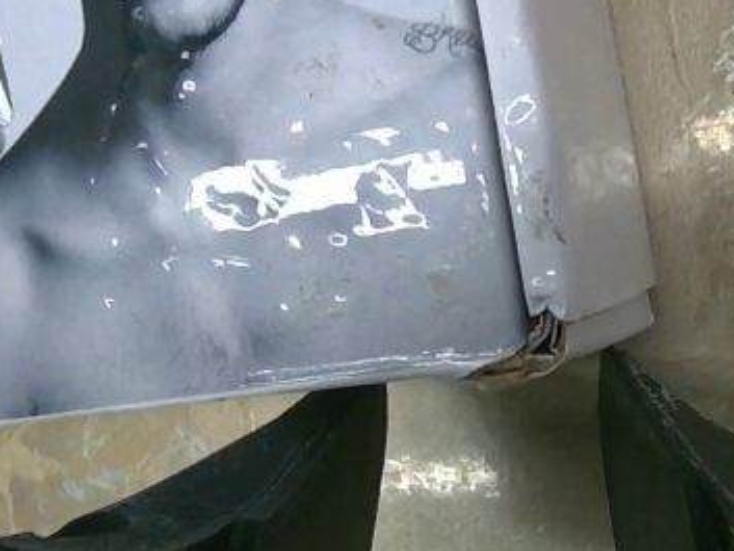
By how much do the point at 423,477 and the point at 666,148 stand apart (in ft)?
0.268

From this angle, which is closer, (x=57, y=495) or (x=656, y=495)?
(x=656, y=495)

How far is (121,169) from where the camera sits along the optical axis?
0.391ft

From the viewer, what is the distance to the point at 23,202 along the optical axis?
5.07 inches

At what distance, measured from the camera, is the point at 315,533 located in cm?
9.7

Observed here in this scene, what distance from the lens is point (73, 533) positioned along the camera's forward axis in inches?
3.00

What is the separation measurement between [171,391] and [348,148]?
1.68 inches

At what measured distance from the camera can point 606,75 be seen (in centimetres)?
12.9

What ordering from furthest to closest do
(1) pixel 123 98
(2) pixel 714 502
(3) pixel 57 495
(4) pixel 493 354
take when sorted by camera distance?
(3) pixel 57 495
(1) pixel 123 98
(4) pixel 493 354
(2) pixel 714 502

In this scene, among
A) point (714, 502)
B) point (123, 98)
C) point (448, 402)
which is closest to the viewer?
point (714, 502)

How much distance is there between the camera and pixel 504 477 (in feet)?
0.524

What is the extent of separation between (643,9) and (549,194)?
0.214ft

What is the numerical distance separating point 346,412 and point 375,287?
0.023m

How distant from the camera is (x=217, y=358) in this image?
4.47 inches

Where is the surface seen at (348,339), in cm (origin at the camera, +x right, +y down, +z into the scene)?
(-0.2, 0.8, 10.4)

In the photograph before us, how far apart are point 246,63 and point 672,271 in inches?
3.20

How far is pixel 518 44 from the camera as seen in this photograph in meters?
0.094

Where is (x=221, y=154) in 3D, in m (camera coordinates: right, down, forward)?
(-0.019, -0.016, 0.111)

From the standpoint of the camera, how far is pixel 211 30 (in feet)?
0.362

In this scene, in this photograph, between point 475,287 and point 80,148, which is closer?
point 475,287

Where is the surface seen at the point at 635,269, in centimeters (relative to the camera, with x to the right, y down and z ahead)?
(4.3, -0.1, 12.6)

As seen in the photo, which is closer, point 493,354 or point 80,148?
point 493,354

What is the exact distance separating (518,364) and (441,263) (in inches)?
0.63
